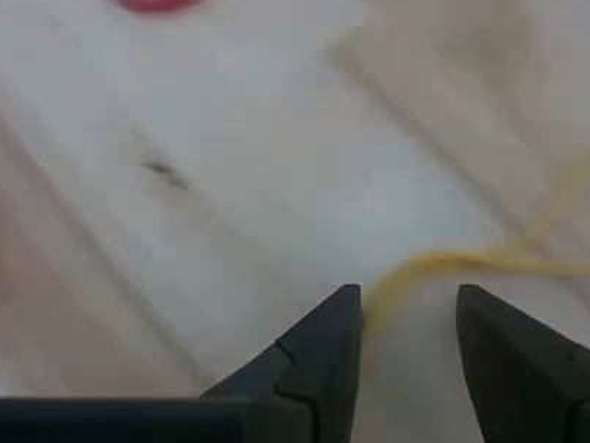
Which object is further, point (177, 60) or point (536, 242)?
point (177, 60)

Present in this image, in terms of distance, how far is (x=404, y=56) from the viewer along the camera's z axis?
0.124 metres

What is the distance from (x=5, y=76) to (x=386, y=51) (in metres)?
0.100

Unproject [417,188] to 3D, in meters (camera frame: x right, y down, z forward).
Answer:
(0.031, -0.008, 0.115)

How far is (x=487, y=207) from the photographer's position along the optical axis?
0.366 ft

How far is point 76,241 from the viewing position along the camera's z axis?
0.122 meters

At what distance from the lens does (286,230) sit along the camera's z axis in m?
0.116

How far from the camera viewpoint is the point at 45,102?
132 mm

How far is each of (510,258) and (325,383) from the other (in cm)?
6.6

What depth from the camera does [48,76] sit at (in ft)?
0.438

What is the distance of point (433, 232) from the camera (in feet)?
0.367

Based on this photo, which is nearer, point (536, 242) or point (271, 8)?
point (536, 242)

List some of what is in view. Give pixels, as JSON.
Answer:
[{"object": "yellow band", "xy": [536, 248]}]

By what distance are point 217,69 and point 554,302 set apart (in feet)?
0.339

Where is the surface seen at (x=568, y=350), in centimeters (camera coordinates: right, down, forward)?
(4.2, 2.0, 6.8)

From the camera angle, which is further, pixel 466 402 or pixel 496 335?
pixel 466 402

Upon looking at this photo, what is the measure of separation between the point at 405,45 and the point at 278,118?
4.0 cm

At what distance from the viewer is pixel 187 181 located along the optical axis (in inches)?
4.81
